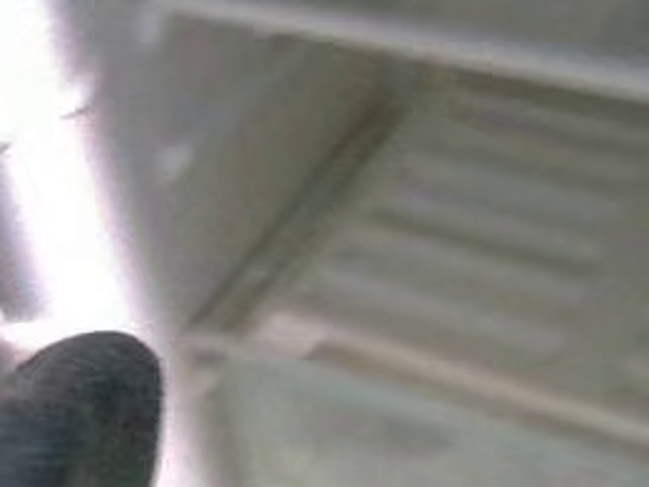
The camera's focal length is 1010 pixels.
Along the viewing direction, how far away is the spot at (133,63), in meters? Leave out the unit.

0.397

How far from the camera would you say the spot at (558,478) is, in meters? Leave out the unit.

0.441

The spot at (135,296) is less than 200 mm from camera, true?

no

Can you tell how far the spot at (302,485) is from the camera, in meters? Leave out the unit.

0.533

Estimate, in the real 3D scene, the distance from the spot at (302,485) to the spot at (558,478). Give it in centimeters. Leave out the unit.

15.0

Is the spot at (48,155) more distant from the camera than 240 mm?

yes

